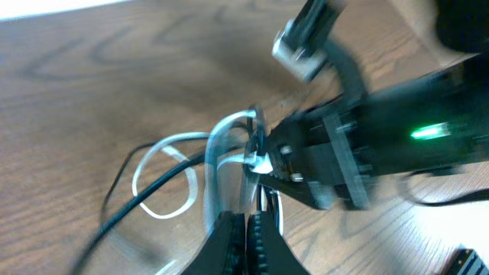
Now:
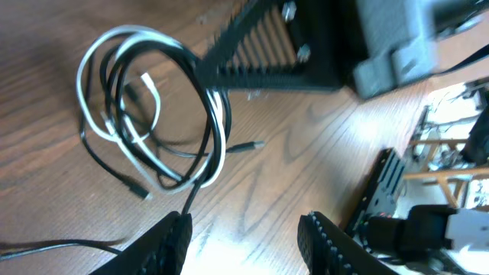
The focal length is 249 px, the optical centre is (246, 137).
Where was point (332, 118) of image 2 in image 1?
[396, 203]
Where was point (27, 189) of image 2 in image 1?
[140, 210]
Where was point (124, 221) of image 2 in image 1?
[195, 253]
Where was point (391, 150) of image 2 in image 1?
[471, 252]
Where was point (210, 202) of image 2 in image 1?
hidden
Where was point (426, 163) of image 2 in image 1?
out of view
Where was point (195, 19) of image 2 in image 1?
[277, 103]
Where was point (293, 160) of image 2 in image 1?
[349, 236]
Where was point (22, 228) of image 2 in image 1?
[130, 238]
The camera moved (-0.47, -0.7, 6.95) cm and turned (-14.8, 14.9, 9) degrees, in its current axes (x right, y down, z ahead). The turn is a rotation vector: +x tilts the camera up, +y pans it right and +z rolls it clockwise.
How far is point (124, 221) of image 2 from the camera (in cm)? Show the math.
In image 1: (195, 253)
Lens distortion: small
Without the rotation = (195, 253) rotated by (14.8, -14.9, -9) degrees = (144, 199)
Disparity in y = 199 - 221 = -22 px
Pixels from centre = 199 - 137 = 62 px
Depth = (focal length × move down - pixels from centre × move ahead) / disparity = (249 × (-0.7) - 62 × 6.95) / (-22) = (-174.3 - 430.9) / (-22) = -605.2 / (-22) = 27.5 cm
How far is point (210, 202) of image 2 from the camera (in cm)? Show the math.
In image 1: hidden, so can't triangulate
Estimated depth ≈ 33.6 cm
